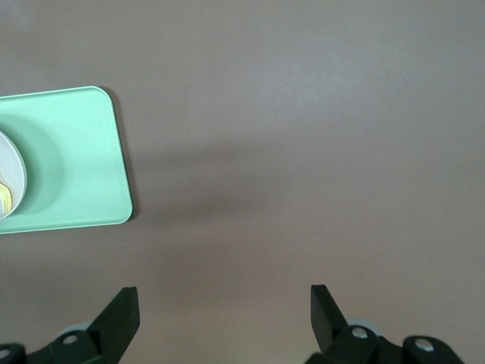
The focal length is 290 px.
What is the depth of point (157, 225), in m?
0.593
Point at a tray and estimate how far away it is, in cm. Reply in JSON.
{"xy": [63, 130], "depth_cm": 55.5}
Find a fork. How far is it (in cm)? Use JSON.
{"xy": [5, 196], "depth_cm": 58.4}
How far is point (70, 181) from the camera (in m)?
0.578
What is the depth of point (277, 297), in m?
0.616
